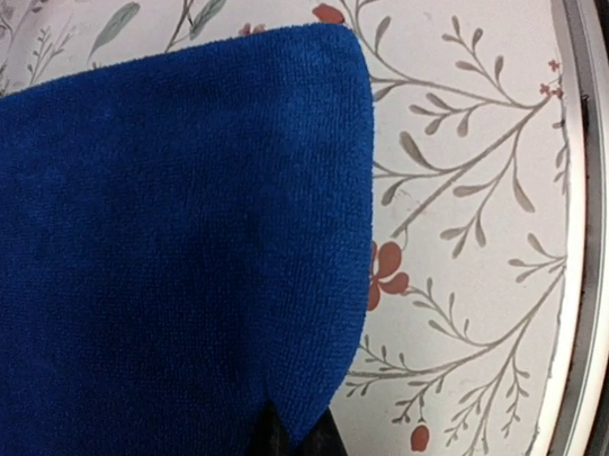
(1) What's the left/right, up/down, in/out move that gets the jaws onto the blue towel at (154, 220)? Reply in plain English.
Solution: Shift 0.039m left, 0.044m up and 0.030m forward.
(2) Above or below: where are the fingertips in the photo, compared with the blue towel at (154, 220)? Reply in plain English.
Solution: The fingertips appear below the blue towel at (154, 220) in the photo.
